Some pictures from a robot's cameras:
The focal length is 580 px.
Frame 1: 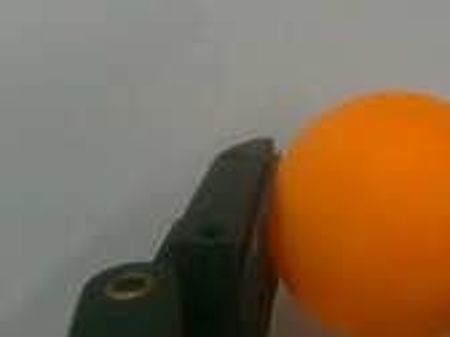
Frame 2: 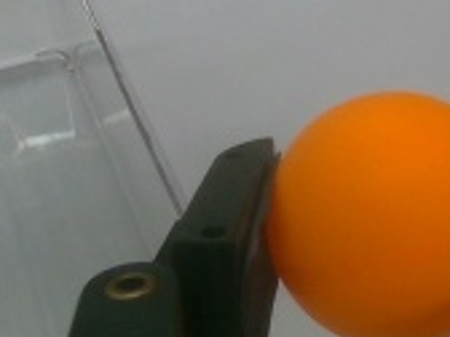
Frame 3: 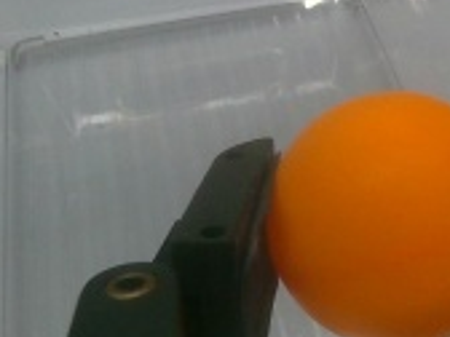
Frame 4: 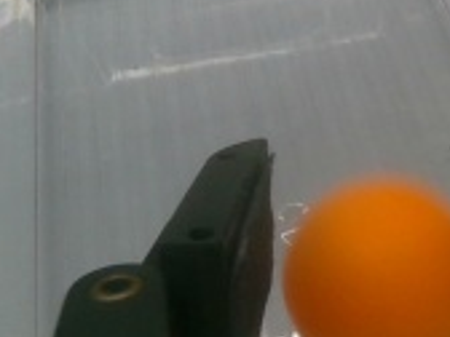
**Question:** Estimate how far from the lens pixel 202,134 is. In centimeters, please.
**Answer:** 20.4 cm

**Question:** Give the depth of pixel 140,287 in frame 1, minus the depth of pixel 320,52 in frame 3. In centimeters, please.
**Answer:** -17.9 cm

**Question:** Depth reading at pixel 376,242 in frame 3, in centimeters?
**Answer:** 6.6 cm

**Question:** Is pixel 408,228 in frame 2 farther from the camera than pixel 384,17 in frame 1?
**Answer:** No

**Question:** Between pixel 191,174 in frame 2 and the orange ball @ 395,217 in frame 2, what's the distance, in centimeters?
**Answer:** 17.7 cm

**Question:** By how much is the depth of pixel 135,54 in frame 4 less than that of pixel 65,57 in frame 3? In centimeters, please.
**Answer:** 3.4 cm

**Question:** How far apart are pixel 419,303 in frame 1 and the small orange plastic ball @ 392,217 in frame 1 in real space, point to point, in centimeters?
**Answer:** 1.1 cm

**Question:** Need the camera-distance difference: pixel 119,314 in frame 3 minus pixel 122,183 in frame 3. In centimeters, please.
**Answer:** -15.6 cm

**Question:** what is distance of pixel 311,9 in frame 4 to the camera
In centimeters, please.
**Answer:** 22.4 cm

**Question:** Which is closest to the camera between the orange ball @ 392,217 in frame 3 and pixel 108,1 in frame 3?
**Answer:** The orange ball @ 392,217 in frame 3

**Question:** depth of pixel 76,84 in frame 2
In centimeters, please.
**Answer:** 26.4 cm

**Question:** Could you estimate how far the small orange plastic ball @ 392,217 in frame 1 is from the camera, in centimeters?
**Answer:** 6.5 cm

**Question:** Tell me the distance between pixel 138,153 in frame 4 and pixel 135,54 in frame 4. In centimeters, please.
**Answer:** 4.2 cm

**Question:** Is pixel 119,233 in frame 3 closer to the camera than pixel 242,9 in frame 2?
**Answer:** Yes

